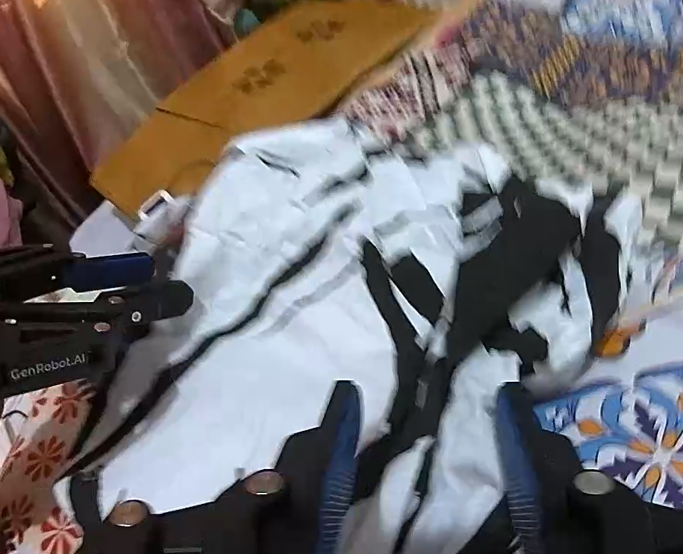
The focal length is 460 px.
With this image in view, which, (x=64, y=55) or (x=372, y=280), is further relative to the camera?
(x=64, y=55)

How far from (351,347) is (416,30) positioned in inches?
21.62

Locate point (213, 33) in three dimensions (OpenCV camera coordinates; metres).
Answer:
(-0.480, -0.839, 1.418)

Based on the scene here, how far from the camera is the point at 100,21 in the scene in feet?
3.89

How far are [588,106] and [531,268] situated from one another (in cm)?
29.0

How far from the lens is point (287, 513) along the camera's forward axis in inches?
2.92

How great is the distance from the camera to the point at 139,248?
0.44 metres

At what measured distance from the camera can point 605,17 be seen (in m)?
0.39

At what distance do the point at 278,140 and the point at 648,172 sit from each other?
0.734 ft

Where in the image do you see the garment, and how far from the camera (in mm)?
(319, 328), 203 mm

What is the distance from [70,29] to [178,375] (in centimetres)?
146.6

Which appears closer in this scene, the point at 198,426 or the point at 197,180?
the point at 198,426

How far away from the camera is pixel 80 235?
0.75m

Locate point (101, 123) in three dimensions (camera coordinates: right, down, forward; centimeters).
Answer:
(-81.5, -49.8, 132.5)

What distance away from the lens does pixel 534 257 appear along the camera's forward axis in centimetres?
16.1

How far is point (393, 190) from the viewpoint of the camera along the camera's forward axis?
8.41 inches

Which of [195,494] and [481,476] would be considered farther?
[195,494]

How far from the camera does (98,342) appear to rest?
0.16 meters
